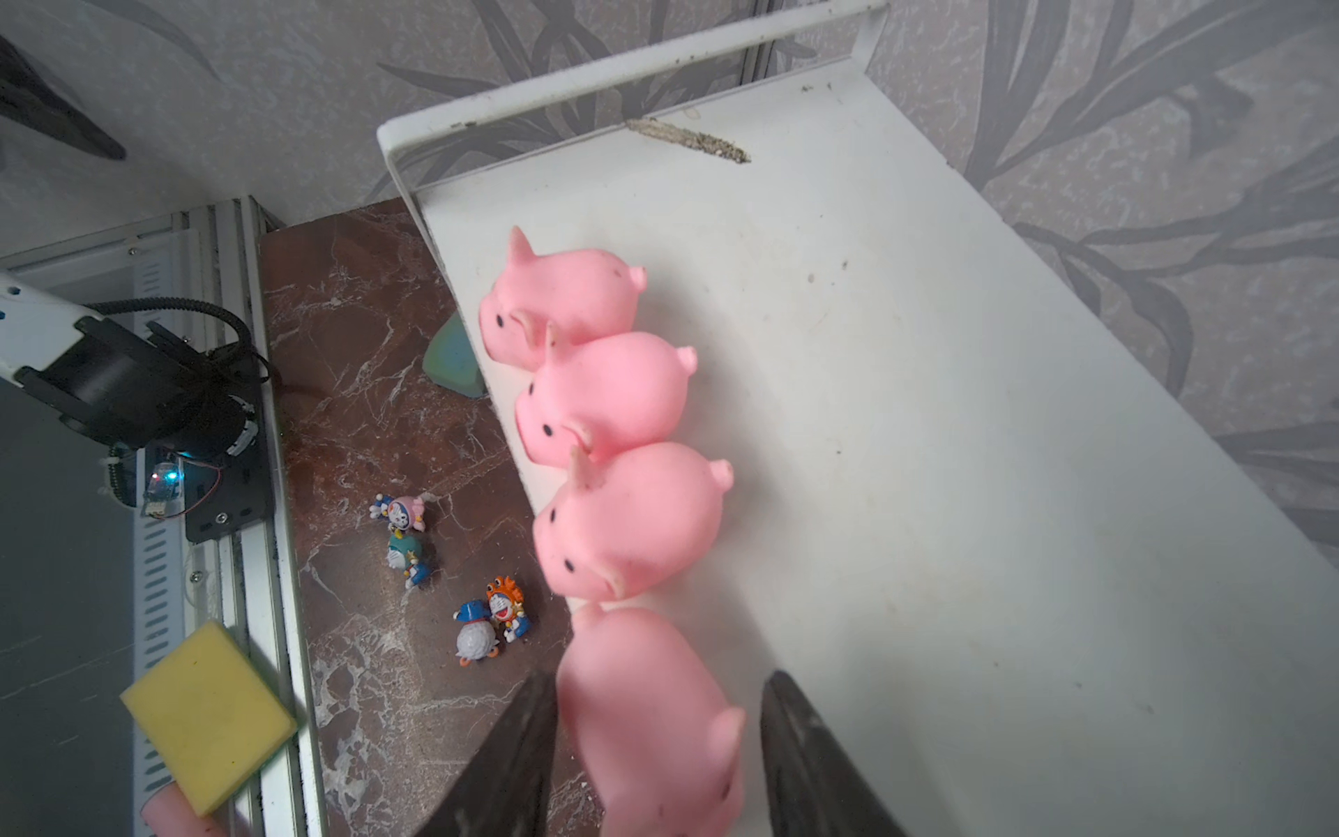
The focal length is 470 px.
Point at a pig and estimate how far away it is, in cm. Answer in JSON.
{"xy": [653, 722], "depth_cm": 8.7}
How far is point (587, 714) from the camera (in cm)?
8.8
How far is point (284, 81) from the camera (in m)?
0.531
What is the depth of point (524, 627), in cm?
41.3
